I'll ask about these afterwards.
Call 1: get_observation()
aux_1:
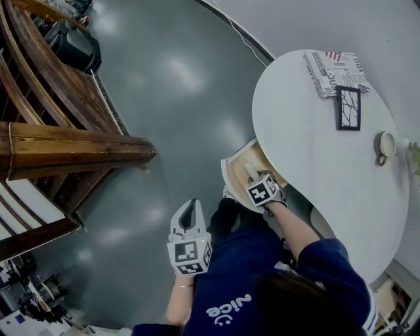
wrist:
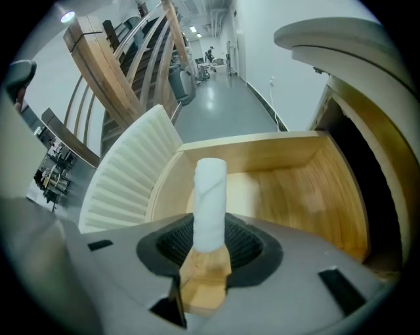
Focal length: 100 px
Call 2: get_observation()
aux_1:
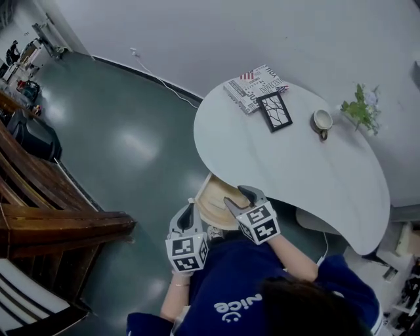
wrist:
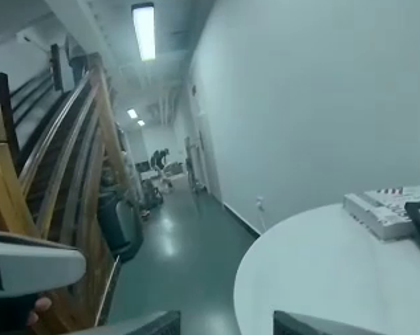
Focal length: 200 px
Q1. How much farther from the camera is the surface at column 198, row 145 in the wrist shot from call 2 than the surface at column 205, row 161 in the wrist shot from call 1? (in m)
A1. 3.468 meters

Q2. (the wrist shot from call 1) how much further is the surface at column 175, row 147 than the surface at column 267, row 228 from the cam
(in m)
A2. 0.091 meters

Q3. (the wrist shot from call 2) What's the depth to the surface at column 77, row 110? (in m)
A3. 1.649 meters

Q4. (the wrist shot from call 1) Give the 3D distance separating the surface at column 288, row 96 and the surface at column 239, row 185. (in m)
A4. 1.053 meters

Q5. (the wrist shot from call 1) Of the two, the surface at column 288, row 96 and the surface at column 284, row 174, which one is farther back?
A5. the surface at column 288, row 96

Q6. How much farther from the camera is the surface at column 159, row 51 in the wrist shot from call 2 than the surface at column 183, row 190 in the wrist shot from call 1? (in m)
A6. 2.612 meters

